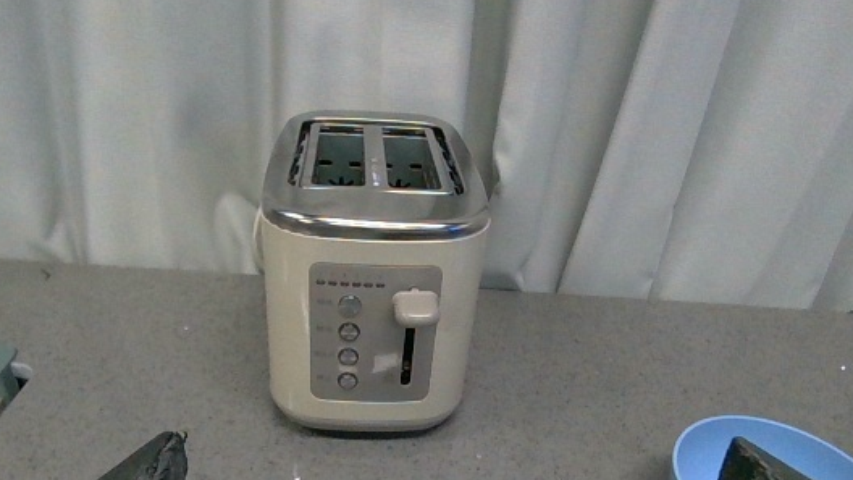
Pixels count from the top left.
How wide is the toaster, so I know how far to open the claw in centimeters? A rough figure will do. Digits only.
14
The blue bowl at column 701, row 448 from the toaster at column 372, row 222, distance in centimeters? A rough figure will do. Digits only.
28
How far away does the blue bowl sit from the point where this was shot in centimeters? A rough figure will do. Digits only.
45
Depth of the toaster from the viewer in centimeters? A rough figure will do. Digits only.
39
